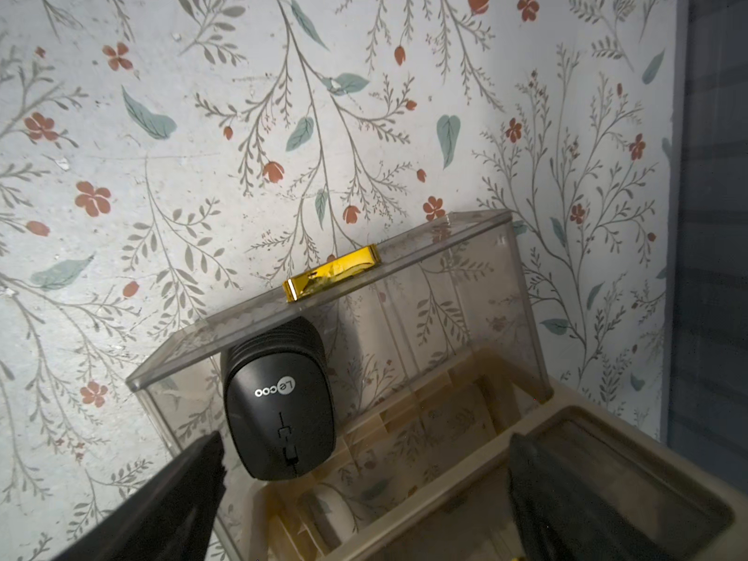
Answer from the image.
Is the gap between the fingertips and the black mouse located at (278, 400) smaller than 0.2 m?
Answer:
yes
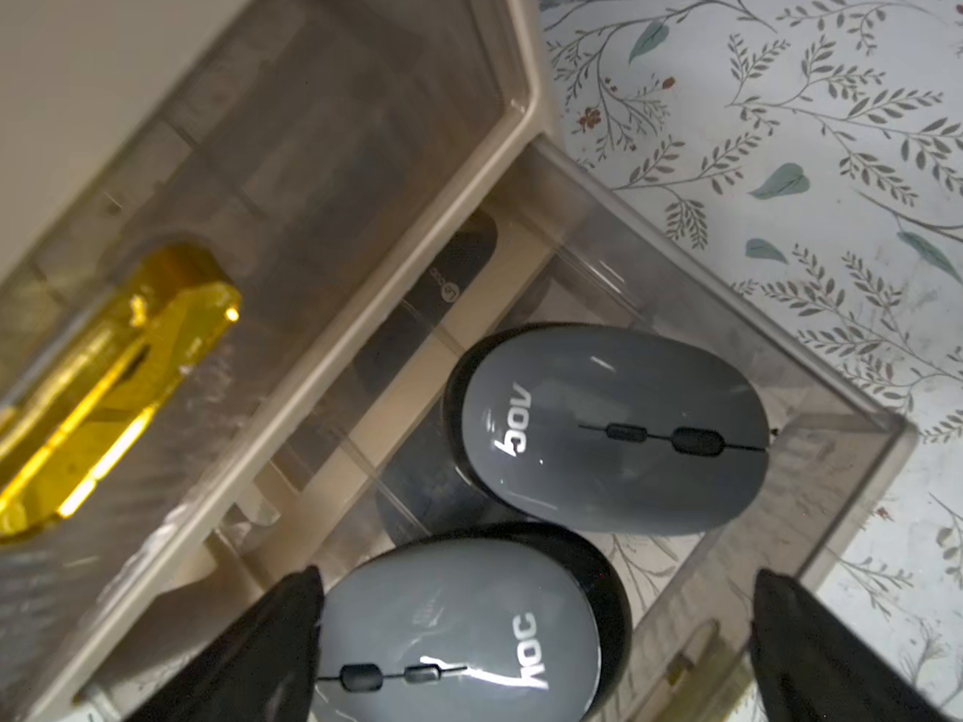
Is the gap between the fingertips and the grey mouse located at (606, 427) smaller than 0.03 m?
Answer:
no
